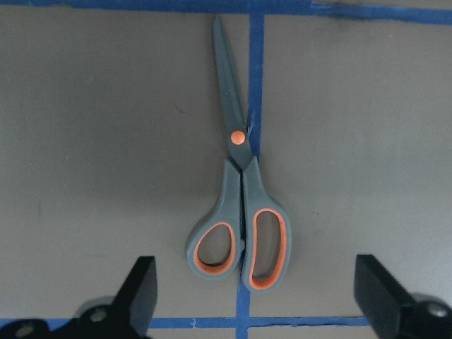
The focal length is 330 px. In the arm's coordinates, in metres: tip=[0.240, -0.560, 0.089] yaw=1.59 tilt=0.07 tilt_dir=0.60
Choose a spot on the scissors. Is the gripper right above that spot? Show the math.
Scissors: at (244, 199)
Where the gripper would land: (240, 231)
Offset right in the picture ≈ 0.002 m
Offset up in the picture ≈ 0.023 m
Picture right, in the arm's axes = (cos(yaw), sin(yaw)) = (cos(1.59), sin(1.59)) = (-0.019, 1.000)
Picture up, in the arm's axes = (-sin(yaw), cos(yaw)) = (-1.000, -0.019)
Move = offset right * picture right + offset up * picture up = 0.002 * (-0.019, 1.000) + 0.023 * (-1.000, -0.019) = (-0.023, 0.002) m
Goal = tip + move = (0.240, -0.560) + (-0.023, 0.002) = (0.217, -0.558) m
Distance to move = sqrt((-0.023)^2 + 0.002^2) = 0.023 m
Lined up (within 0.02 m)? 0.023 >= 0.02, so no
